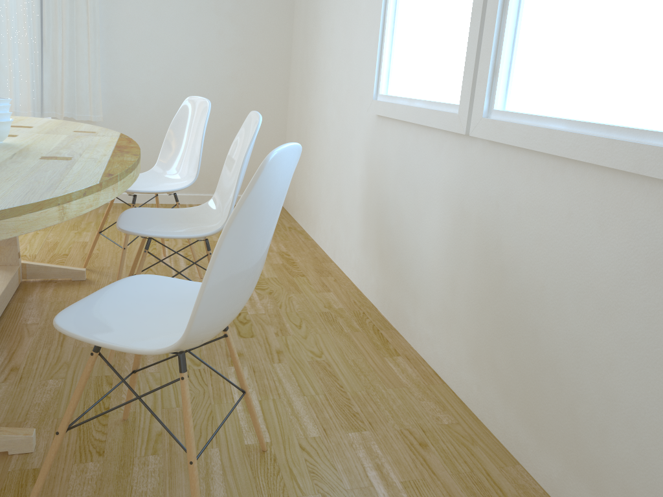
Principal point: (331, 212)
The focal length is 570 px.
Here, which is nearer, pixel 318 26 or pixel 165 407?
pixel 165 407

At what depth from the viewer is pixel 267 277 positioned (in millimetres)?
3017

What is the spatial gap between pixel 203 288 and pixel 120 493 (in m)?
0.69

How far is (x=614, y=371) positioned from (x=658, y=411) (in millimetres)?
132

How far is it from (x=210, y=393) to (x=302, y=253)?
1.64m

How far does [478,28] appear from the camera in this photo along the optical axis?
71.4 inches

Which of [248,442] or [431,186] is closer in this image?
[248,442]

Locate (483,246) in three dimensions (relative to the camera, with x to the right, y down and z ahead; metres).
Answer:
(0.49, 0.11, 1.86)

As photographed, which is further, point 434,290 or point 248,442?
point 434,290

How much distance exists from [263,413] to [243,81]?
308 centimetres

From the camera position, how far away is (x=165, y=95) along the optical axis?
424 centimetres

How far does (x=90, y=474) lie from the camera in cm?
148

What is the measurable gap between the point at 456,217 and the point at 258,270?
3.07ft

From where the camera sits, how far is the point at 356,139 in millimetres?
3020

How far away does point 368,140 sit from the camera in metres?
2.85

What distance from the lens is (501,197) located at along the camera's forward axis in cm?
177

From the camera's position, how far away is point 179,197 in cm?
444

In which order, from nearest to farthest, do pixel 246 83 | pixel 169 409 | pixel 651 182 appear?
pixel 651 182
pixel 169 409
pixel 246 83

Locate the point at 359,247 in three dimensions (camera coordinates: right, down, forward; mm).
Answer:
(145, 182, 2956)

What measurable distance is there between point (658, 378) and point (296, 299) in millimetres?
1755

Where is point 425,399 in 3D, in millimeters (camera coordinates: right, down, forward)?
(323, 643, 1966)

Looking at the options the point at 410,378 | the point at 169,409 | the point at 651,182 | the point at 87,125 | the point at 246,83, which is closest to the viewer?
the point at 651,182

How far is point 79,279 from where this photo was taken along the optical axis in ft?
9.02
